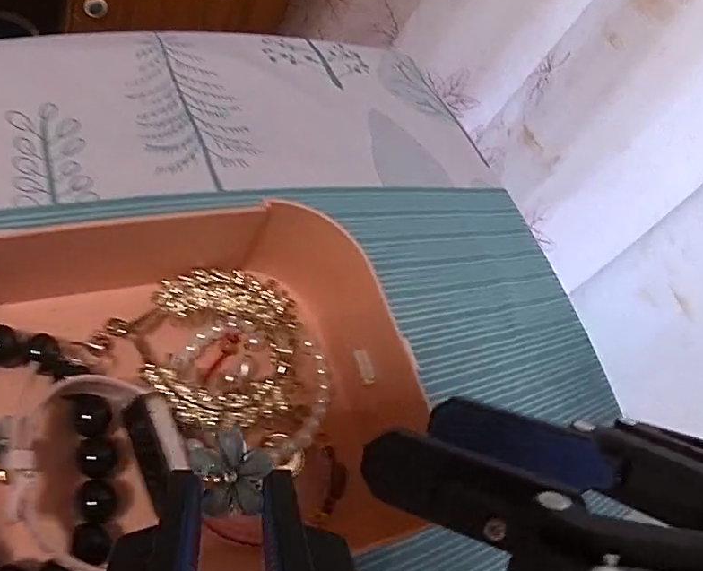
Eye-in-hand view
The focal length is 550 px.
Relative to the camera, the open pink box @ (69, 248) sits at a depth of 177 millimeters.
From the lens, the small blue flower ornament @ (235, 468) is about 131 millimeters away.
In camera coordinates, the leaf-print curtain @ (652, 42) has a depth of 380 millimeters.
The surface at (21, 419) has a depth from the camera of 165 millimeters.
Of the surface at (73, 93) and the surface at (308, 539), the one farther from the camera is the surface at (73, 93).
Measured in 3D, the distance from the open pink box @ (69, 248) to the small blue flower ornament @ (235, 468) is 103 millimeters.
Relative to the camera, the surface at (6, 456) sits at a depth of 157 millimeters.
